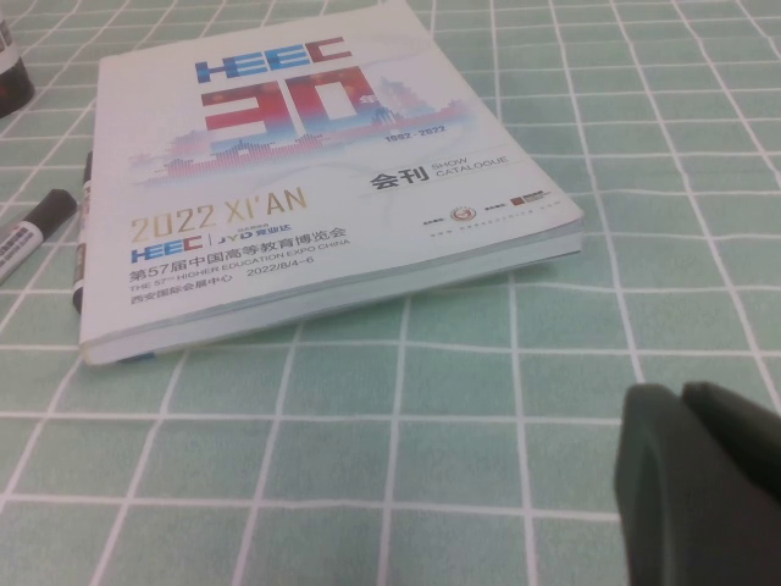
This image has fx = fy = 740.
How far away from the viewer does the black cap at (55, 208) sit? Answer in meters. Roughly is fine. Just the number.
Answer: 0.39
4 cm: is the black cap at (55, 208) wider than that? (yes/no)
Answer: No
